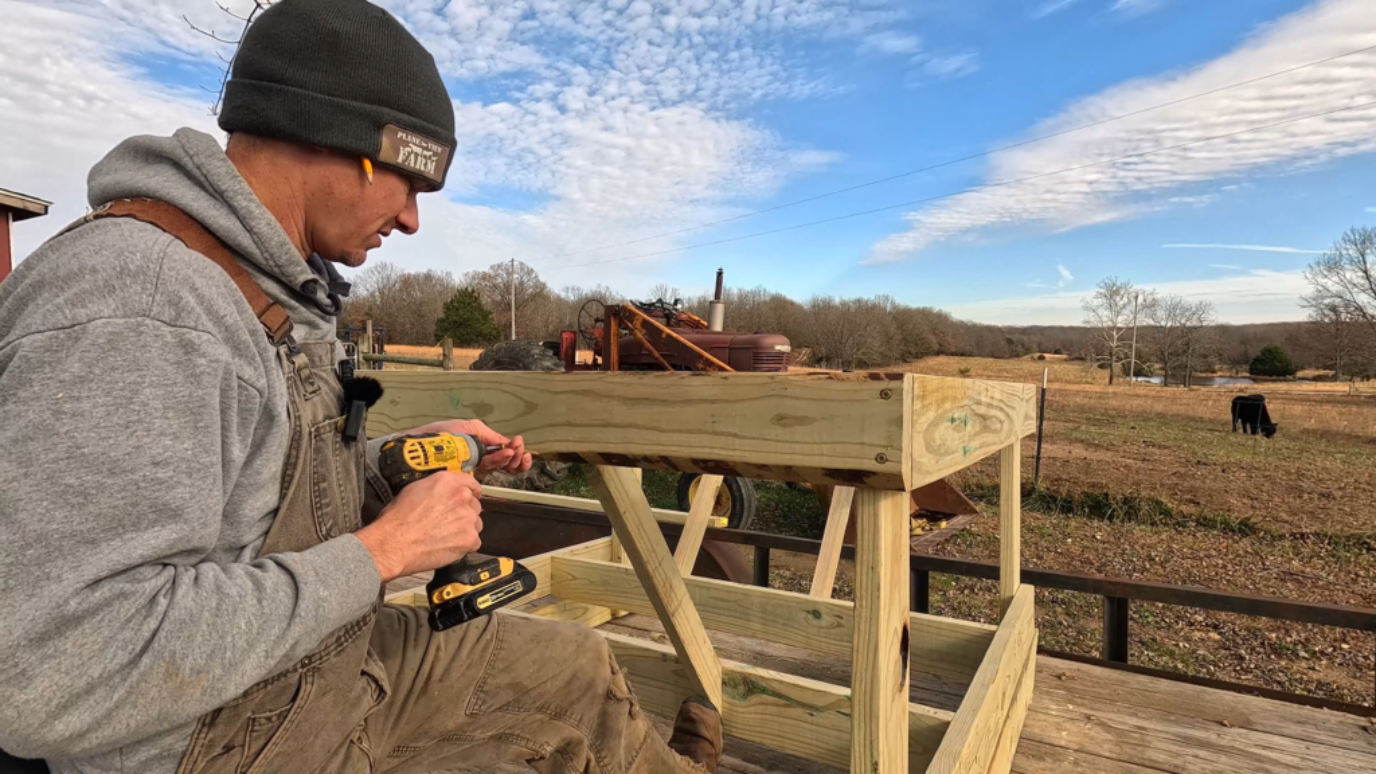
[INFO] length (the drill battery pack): 5 in
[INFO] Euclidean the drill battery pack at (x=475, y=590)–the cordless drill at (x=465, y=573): 1 in
